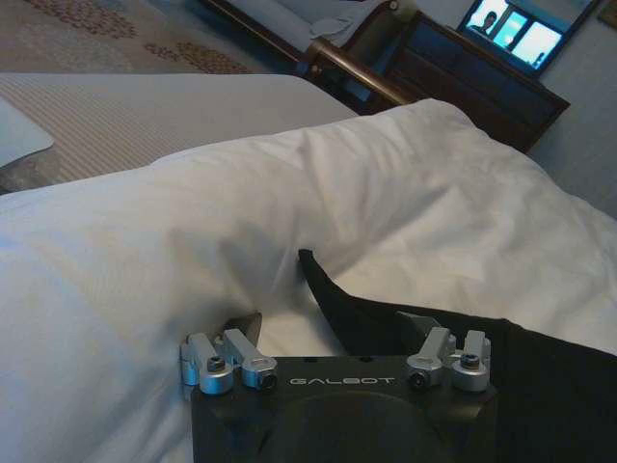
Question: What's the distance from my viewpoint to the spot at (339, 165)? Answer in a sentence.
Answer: The depth of the spot at (339, 165) is 370 millimeters.

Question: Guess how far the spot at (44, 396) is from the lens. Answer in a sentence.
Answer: The spot at (44, 396) is at a depth of 108 millimeters.

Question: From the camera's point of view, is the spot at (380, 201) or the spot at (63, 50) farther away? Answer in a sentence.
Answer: Given the spot at (63, 50) and the spot at (380, 201), the farther one from the lens is the spot at (63, 50).

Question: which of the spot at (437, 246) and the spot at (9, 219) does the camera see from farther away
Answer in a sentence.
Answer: Comparing the spot at (9, 219) and the spot at (437, 246), the more distant object is the spot at (437, 246).

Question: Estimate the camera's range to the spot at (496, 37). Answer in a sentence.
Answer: The distance from the camera to the spot at (496, 37) is 2774 millimeters.

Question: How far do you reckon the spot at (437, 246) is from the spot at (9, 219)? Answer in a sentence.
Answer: The distance from the spot at (437, 246) to the spot at (9, 219) is 375 millimeters.

